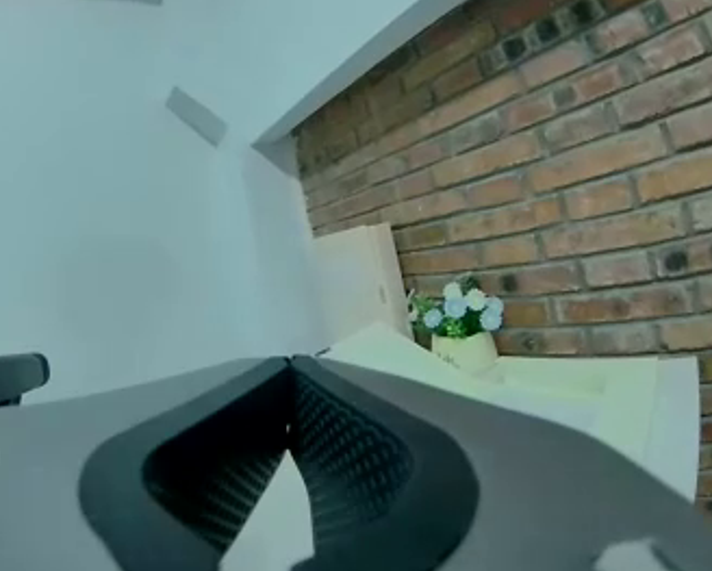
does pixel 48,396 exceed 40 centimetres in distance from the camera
Yes
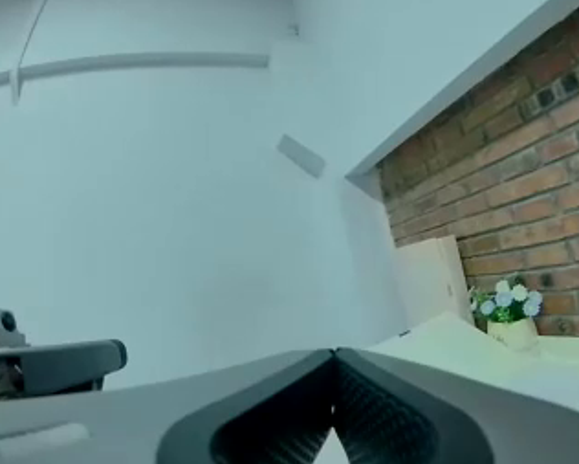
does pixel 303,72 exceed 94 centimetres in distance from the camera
Yes
